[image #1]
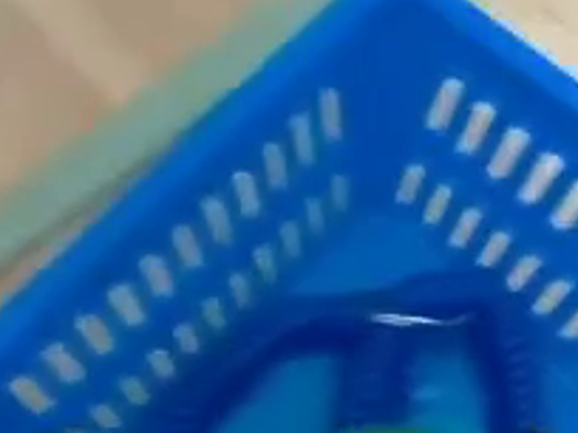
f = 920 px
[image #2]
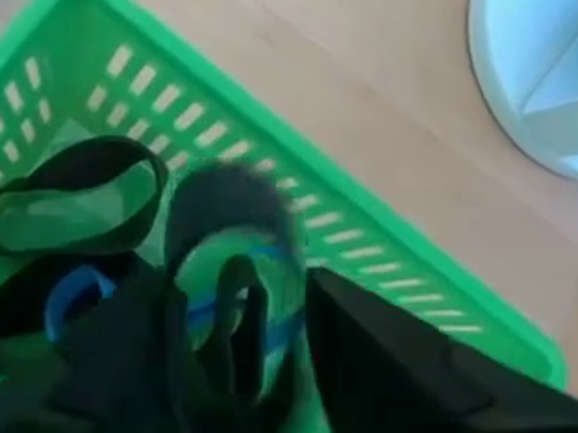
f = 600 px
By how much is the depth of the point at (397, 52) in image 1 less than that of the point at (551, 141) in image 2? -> 6.3 centimetres
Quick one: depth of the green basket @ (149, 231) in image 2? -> 15.2 centimetres
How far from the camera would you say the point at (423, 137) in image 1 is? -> 17.6 centimetres
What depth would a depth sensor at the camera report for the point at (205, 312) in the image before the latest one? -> 17.1 centimetres
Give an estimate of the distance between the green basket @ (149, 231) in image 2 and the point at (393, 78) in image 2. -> 10.9 centimetres
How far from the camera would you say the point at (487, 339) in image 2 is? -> 16.6 centimetres
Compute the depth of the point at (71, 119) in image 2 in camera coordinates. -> 16.3 centimetres
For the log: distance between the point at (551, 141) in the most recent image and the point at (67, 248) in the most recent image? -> 17.0 centimetres
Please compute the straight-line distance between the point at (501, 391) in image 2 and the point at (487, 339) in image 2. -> 10.1 centimetres
